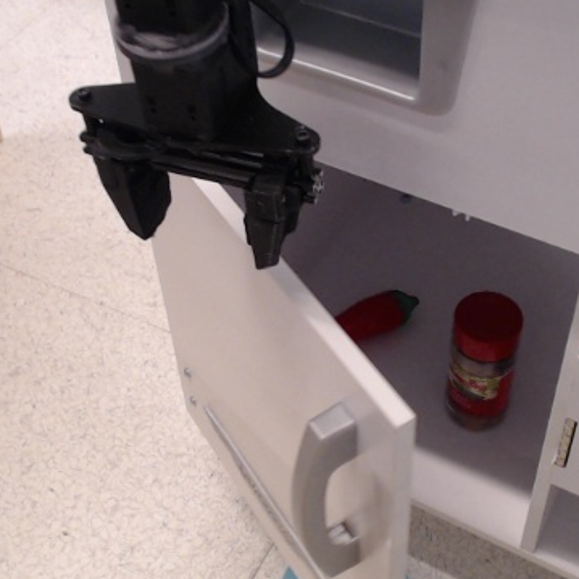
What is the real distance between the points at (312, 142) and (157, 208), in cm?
9.6
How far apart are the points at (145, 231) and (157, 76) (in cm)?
9.2
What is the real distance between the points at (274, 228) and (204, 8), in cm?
9.2
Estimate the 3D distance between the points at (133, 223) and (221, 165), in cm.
5.6
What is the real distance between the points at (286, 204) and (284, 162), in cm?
1.7
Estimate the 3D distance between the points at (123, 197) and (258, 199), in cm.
6.4
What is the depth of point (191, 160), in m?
0.383
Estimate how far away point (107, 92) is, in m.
0.384
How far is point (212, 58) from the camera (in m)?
0.343
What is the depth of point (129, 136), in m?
0.394
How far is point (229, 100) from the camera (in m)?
0.368
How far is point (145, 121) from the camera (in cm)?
36.4
